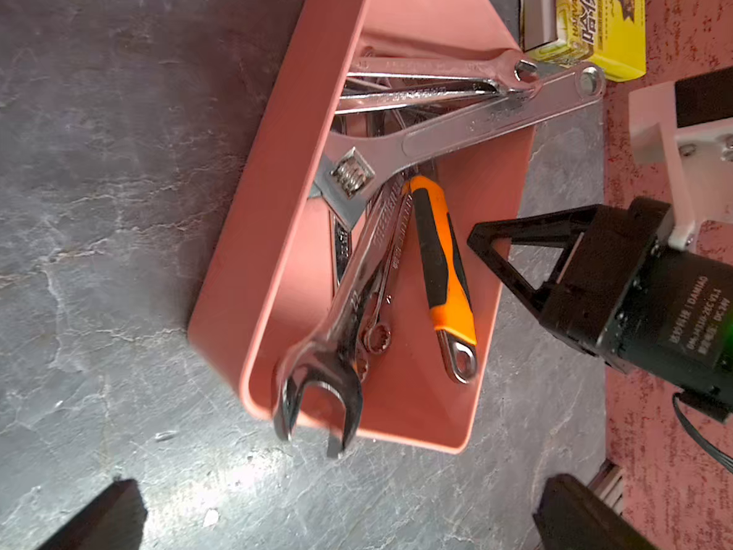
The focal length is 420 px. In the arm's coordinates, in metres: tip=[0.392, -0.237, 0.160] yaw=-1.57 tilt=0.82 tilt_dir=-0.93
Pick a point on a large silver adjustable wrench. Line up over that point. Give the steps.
Large silver adjustable wrench: pixel (459, 131)
Where the gripper would land: (150, 366)
Gap right in the picture ~ 0.164 m
Gap up in the picture ~ 0.123 m
Picture right, in the arm's axes = (cos(yaw), sin(yaw)) = (cos(-1.57), sin(-1.57)) = (0.001, -1.000)
Picture up, in the arm's axes = (-sin(yaw), cos(yaw)) = (1.000, 0.001)
Move = gap right * picture right + gap up * picture up = 0.164 * (0.001, -1.000) + 0.123 * (1.000, 0.001) = (0.123, -0.164) m
Goal = tip + move = (0.392, -0.237) + (0.123, -0.164) = (0.515, -0.401) m
Distance to move = sqrt(0.123**2 + (-0.164)**2) = 0.205 m
Lined up to begin with (within 0.02 m)? 0.205 >= 0.02, so no
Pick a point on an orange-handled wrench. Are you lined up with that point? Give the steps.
Orange-handled wrench: pixel (443, 279)
Where the gripper would land: (150, 366)
Gap right in the picture ~ 0.146 m
Gap up in the picture ~ 0.038 m
Picture right, in the arm's axes = (cos(yaw), sin(yaw)) = (cos(-1.57), sin(-1.57)) = (0.001, -1.000)
Picture up, in the arm's axes = (-sin(yaw), cos(yaw)) = (1.000, 0.001)
Move = gap right * picture right + gap up * picture up = 0.146 * (0.001, -1.000) + 0.038 * (1.000, 0.001) = (0.038, -0.146) m
Goal = tip + move = (0.392, -0.237) + (0.038, -0.146) = (0.430, -0.383) m
Distance to move = sqrt(0.038**2 + (-0.146)**2) = 0.151 m
Lined up (within 0.02 m)? 0.151 >= 0.02, so no
